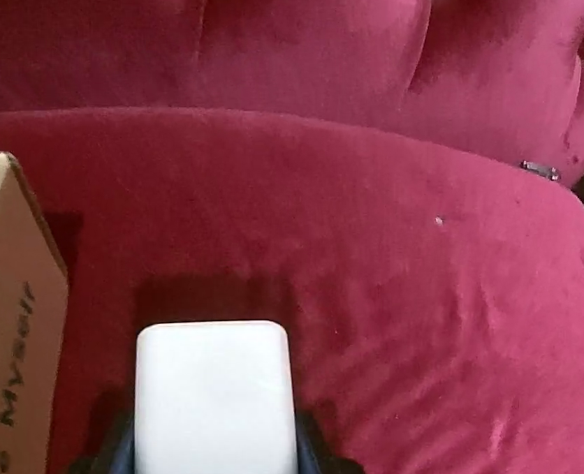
which one is more distant the spot at pixel column 501, row 318 or the spot at pixel column 559, row 168 -> The spot at pixel column 559, row 168
Tell me the distance from the camera to the spot at pixel column 358, row 345. Report lengths in millimetres. -> Around 251 mm
I wonder if the spot at pixel column 441, row 331 is further away from the camera than the spot at pixel column 554, row 123. Yes or no? -> No
the depth at the spot at pixel column 403, row 243 (millimetres)? -> Around 301 mm
